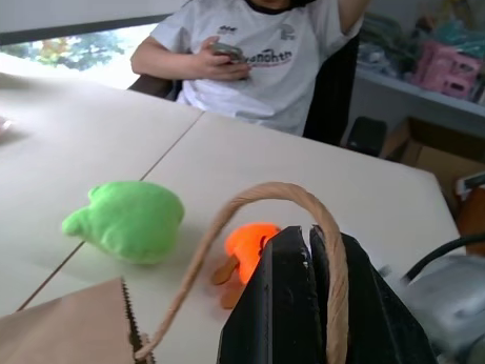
Q1. Sweeping across the image from its left edge, which of the light green plush toy at (132, 219) or the orange plush toy at (244, 245) would the gripper draw level with first?
A1. the light green plush toy

Q2. In a mirrored copy of the camera image, which side of the orange plush toy at (244, 245) would the light green plush toy at (132, 219) appear on: left or right?
A2. right

